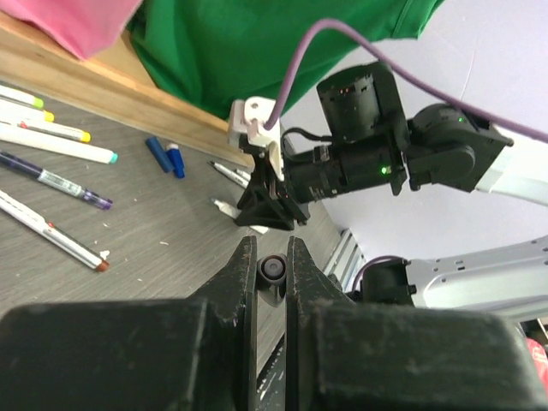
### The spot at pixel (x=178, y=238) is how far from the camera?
Approximately 13.8 inches.

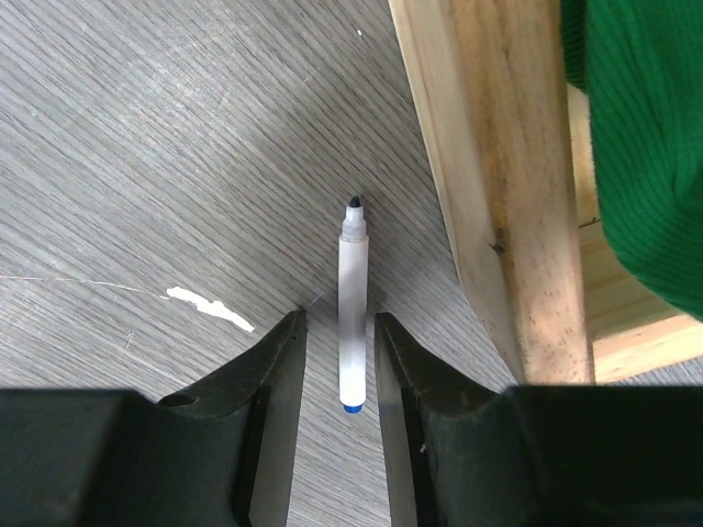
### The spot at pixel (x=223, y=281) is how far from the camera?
Approximately 5.6 inches.

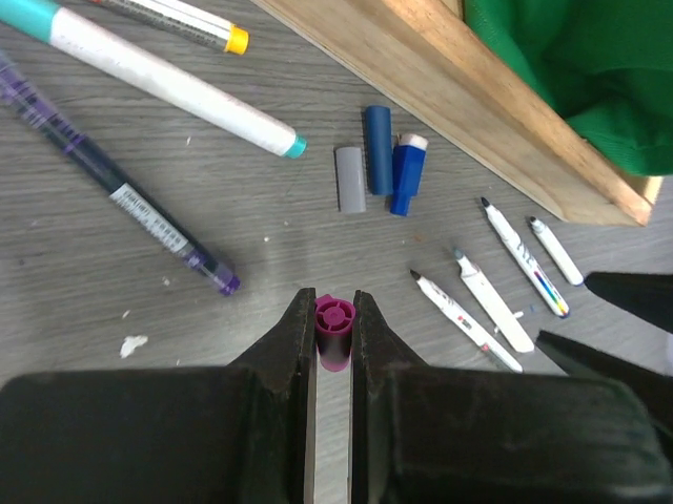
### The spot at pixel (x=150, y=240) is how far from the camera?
Approximately 6.2 inches.

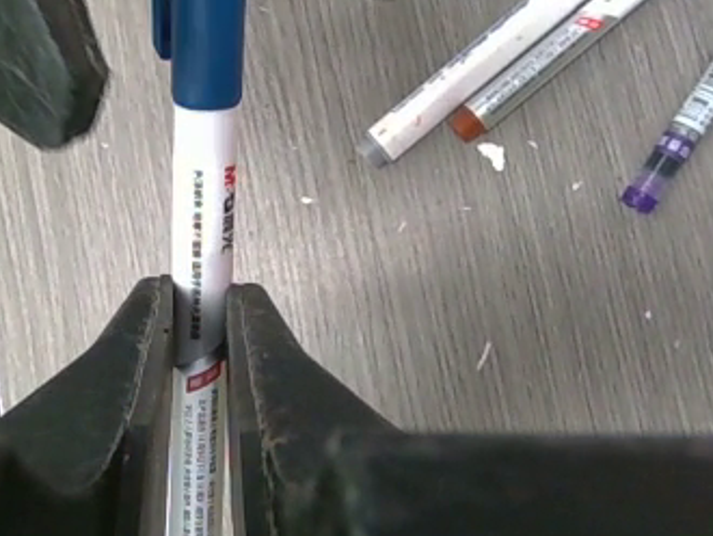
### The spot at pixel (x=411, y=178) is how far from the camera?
Approximately 11.4 inches.

